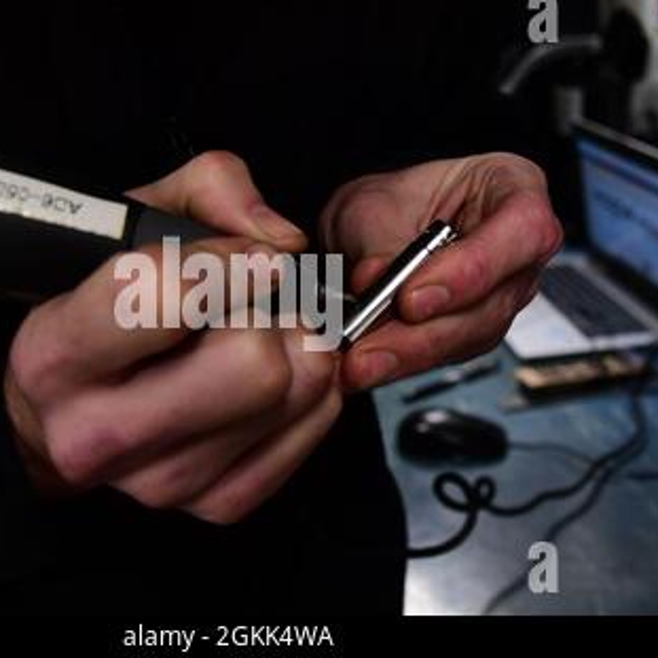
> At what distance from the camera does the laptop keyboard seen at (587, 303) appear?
About 4.9 ft
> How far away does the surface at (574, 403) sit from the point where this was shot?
About 4.3 ft
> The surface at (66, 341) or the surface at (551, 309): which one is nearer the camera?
The surface at (66, 341)
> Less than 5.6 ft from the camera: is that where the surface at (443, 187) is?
Yes
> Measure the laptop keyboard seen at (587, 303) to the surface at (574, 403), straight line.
About 0.7 ft
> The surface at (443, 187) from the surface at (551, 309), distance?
About 2.4 ft
